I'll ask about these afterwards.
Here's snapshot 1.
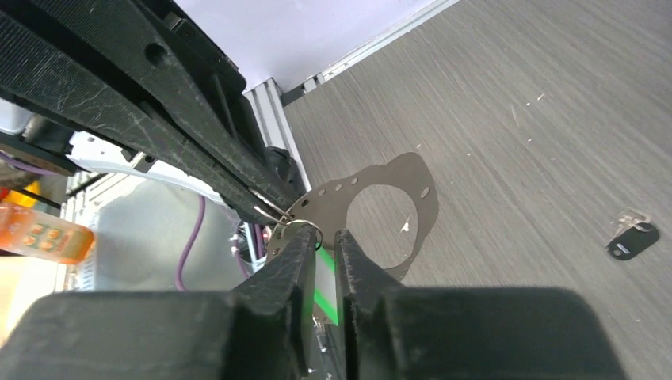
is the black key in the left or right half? right
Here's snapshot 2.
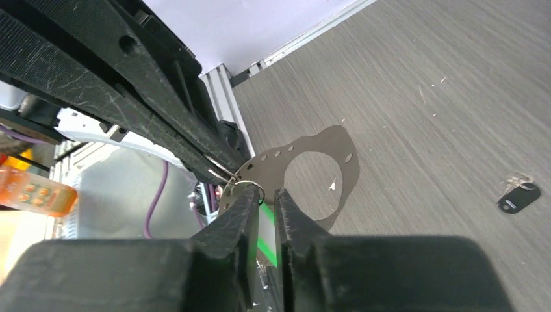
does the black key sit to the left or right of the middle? right
